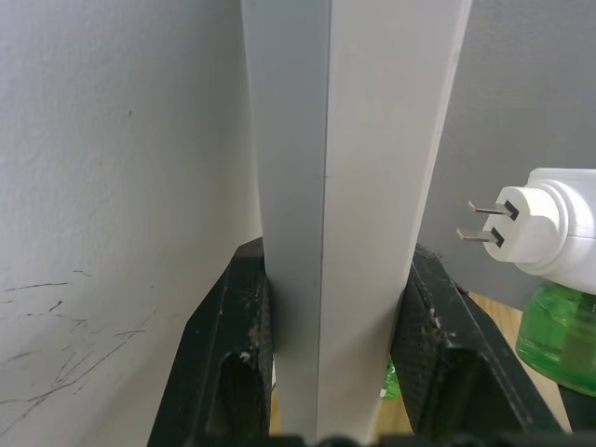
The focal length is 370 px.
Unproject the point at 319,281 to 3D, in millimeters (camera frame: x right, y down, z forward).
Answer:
(4, 10, 66)

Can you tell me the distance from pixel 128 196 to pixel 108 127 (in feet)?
0.06

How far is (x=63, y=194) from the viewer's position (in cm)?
7.6

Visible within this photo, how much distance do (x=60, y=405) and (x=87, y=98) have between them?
0.07 metres

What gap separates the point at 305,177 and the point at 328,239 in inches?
0.45

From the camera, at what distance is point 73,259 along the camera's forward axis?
8.2cm

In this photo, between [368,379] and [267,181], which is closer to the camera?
[267,181]

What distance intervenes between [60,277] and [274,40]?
0.224ft

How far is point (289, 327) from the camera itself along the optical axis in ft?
0.25

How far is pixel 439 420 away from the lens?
0.07 meters

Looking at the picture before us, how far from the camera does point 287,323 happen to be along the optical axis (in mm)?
76

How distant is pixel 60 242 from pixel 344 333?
2.50 inches

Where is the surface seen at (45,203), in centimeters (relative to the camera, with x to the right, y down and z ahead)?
(-5.1, -0.4, 7.3)

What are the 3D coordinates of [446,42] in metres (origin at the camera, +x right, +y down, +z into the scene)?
(0.022, -0.027, 0.053)

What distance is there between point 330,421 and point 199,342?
46 millimetres

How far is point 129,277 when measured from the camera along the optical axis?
9.8cm

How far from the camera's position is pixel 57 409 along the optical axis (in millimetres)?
88

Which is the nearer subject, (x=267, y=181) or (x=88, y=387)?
(x=267, y=181)

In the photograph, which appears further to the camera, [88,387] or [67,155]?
[88,387]

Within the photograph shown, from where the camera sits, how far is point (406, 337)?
0.07 metres

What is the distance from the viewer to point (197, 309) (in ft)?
0.22
